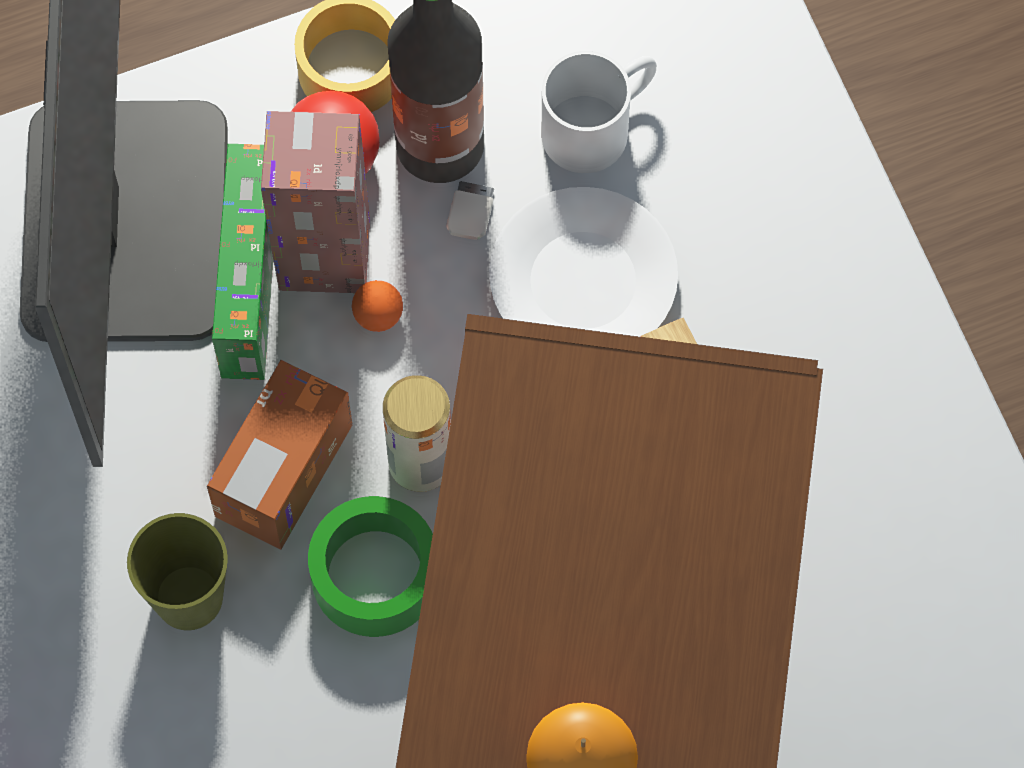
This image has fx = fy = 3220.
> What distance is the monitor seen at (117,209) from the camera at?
272 cm
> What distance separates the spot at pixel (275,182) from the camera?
252 cm
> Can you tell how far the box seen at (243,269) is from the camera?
262 cm
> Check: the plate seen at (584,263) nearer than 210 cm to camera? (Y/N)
N
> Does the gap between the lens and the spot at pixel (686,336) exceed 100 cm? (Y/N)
Y
